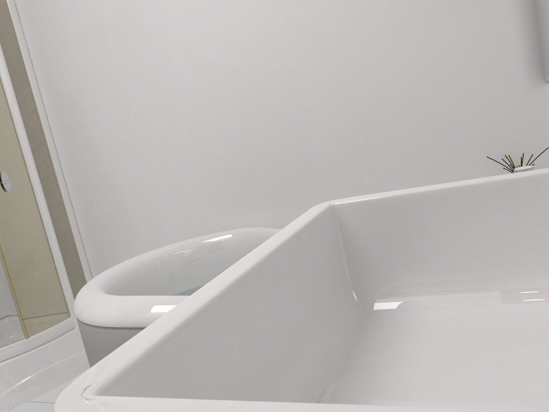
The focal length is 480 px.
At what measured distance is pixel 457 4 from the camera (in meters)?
1.86

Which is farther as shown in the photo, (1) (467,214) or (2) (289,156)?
(2) (289,156)

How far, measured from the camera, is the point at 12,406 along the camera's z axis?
2420 millimetres

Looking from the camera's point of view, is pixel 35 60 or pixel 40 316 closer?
pixel 40 316

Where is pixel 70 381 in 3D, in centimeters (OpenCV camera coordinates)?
(-111, 95, 259)

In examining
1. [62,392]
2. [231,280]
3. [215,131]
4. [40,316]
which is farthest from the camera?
[40,316]

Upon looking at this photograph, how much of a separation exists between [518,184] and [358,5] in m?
1.51

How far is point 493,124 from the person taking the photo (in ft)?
6.24

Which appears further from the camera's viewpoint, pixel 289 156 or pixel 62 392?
pixel 289 156

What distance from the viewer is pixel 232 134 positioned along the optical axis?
7.71ft

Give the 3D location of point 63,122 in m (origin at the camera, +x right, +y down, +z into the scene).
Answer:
(-1.22, -0.48, 2.74)

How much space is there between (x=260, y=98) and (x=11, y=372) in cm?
187

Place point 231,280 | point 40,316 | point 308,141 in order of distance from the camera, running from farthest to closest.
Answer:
point 40,316
point 308,141
point 231,280

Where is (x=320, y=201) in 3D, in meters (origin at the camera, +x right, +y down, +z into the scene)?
(0.22, -0.02, 2.25)

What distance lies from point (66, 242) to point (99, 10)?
1295mm

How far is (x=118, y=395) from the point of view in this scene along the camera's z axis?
34 cm

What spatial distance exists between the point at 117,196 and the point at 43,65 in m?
0.85

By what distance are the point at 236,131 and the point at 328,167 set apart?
1.62 ft

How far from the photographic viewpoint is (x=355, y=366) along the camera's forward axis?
2.17ft

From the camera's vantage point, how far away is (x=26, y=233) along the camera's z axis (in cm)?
253

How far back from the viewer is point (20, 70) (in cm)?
264

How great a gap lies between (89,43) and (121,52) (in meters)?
0.21

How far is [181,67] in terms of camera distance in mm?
2376
